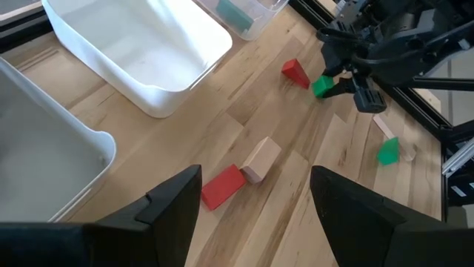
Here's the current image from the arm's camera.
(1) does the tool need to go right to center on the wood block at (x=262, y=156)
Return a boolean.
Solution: true
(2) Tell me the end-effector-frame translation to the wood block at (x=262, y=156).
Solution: right 2.2 centimeters, down 8.6 centimeters, forward 20.7 centimeters
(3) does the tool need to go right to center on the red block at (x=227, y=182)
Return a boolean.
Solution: false
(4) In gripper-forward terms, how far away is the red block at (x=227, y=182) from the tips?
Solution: 17.8 centimeters
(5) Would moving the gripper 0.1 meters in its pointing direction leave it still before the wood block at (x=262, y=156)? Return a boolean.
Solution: true
